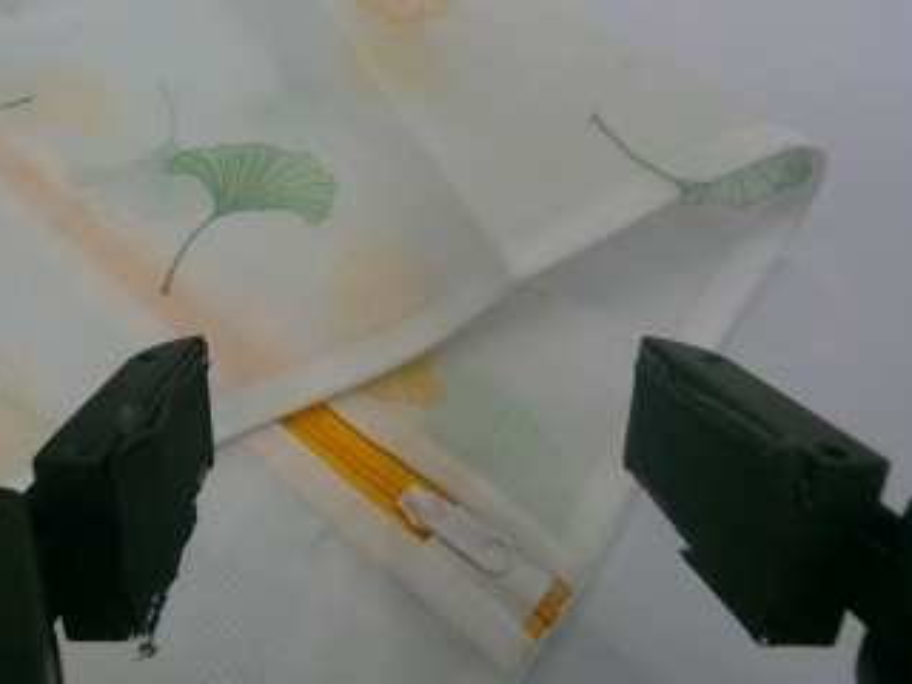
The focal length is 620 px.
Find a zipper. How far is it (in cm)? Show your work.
Pixel: (420, 505)
Opposite edges: (308, 409), (557, 617)
Apparent span = sqrt((557 - 308)**2 + (617 - 409)**2) = 324 px
True span ~ 6.9 cm
Depth = focal length * true span / apparent span = 620 * 6.9 / 324 = 13.2 cm
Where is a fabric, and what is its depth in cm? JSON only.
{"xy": [420, 195], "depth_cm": 18.7}
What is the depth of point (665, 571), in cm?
13.1
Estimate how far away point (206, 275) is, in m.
0.170
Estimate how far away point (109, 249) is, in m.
0.175
